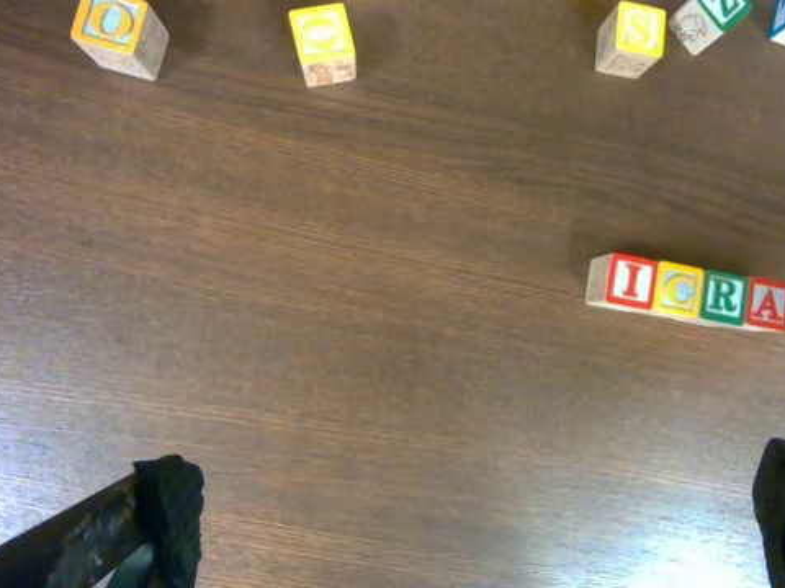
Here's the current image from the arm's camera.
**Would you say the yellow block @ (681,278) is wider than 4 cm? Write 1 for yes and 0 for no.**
0

